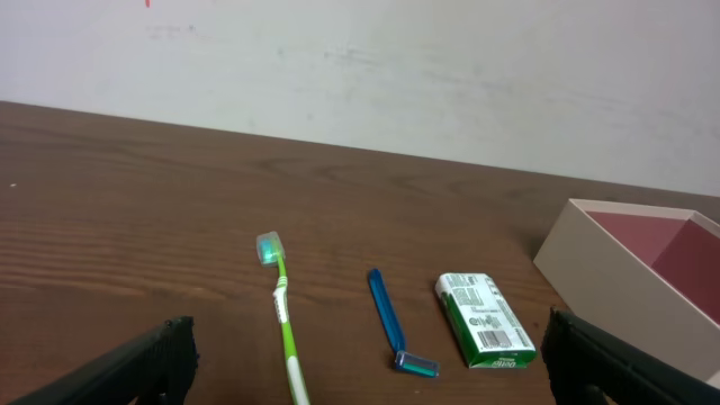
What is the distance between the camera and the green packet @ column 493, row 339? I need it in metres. roughly 0.288 metres
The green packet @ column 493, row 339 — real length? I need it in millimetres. roughly 86 millimetres
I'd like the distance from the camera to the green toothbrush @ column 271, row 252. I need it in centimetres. roughly 34.5 centimetres
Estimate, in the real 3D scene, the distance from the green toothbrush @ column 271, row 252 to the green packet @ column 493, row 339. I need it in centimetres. roughly 20.7 centimetres
